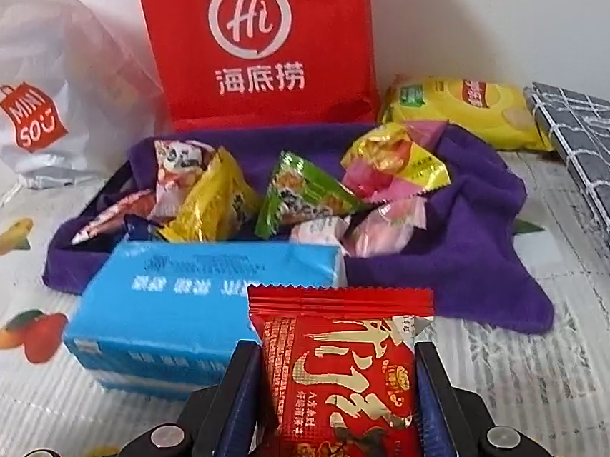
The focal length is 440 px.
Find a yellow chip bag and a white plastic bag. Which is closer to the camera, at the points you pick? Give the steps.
Yellow chip bag: at (221, 202), depth ≈ 32.2 cm
White plastic bag: at (46, 83), depth ≈ 37.7 cm
Comparison: 32.2 < 37.7
Closer: yellow chip bag
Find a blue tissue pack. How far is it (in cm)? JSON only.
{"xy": [157, 324], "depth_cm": 21.3}
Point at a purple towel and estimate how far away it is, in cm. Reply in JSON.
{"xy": [463, 256], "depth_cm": 26.4}
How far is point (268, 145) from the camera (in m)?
0.44
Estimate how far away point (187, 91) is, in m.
0.43
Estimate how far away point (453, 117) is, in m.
0.43
